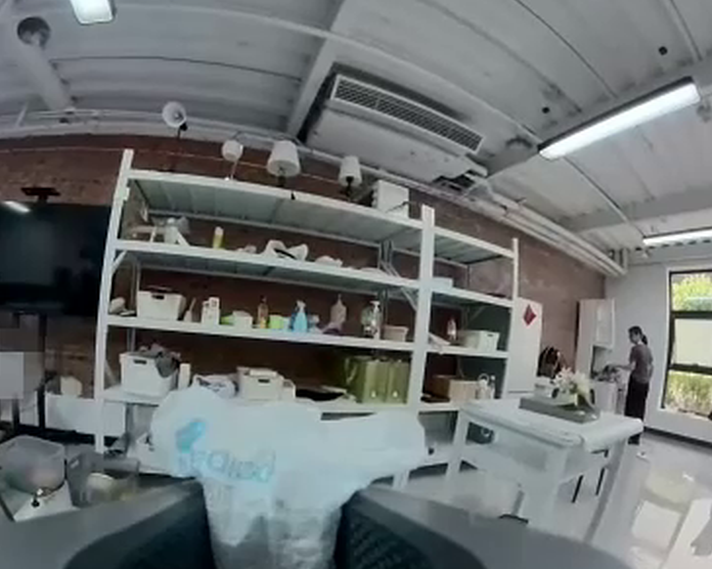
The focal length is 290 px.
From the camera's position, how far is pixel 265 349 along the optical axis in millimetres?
2076

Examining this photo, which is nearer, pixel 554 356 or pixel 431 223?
pixel 431 223

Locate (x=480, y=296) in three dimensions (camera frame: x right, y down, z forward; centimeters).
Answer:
(93.9, 7.1, 224.8)

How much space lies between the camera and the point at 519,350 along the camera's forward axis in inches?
96.20

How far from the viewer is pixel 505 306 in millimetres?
2352

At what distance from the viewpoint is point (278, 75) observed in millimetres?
1915

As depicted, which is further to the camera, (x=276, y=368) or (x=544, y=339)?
(x=544, y=339)

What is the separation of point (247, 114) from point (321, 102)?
0.73 metres

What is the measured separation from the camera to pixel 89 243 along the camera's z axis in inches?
50.96

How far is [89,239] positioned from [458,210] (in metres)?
3.16

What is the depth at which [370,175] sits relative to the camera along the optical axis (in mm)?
2545

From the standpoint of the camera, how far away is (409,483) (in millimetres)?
1817

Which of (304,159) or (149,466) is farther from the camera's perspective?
(304,159)

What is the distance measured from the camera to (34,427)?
3.793 ft

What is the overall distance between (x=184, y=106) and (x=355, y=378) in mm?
2559

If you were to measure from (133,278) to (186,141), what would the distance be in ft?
3.85

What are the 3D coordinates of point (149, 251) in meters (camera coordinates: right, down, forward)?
(-1.061, -0.214, 1.308)
